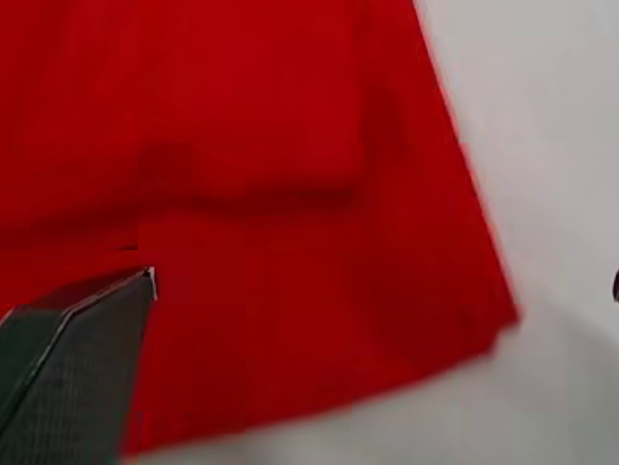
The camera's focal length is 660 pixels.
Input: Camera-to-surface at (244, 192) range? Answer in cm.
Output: Roughly 13.7 cm.
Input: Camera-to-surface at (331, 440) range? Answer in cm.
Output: Roughly 13.1 cm.
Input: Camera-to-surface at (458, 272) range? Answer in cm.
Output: Roughly 13.0 cm.
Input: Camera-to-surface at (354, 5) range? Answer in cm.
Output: Roughly 15.8 cm.
